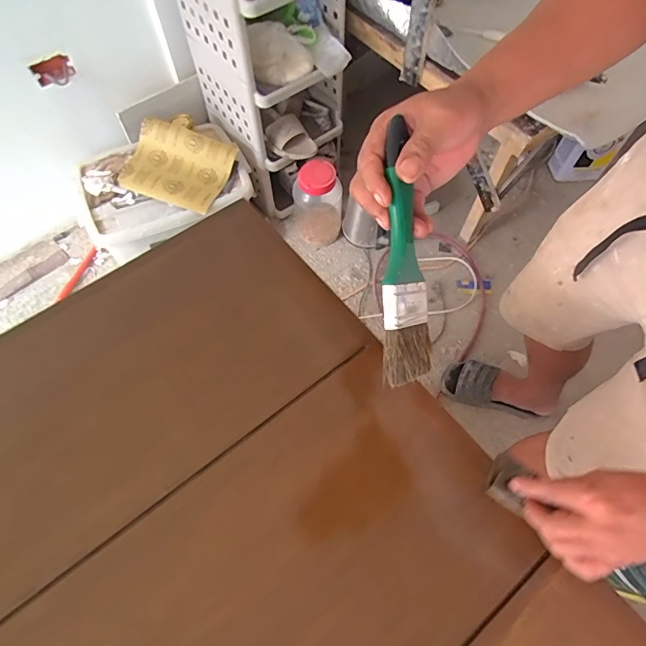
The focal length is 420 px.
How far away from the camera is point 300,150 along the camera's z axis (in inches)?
48.66

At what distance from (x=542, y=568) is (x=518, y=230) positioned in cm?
123.4

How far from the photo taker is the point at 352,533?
0.46m

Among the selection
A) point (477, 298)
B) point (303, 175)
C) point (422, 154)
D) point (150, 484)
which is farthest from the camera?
point (477, 298)

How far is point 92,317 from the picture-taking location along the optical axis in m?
0.56

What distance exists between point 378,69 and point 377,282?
1.05m

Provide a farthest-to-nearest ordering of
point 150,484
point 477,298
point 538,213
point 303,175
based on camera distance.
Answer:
point 538,213, point 477,298, point 303,175, point 150,484

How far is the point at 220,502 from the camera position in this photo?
17.70 inches

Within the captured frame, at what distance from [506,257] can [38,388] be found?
1.33 meters

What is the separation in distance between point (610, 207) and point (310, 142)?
913 mm

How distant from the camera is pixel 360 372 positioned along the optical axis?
53.1cm

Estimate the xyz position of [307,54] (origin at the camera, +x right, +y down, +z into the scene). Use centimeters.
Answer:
(-4.1, -69.6, 108.5)

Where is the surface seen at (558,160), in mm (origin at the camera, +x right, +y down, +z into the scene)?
(849, -588, 1509)

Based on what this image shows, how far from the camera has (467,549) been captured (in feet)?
1.45

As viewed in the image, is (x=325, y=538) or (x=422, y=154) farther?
(x=325, y=538)

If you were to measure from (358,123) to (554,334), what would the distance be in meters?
1.45

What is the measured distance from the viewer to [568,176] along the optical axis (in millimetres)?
1512

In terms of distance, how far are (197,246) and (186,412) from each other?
0.24 metres

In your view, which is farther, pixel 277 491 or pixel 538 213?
pixel 538 213

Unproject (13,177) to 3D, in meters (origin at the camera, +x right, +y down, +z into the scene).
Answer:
(-0.956, -0.448, 1.293)

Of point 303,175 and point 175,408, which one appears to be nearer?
point 175,408

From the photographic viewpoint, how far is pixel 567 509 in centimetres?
40.4

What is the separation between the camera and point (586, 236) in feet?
1.88
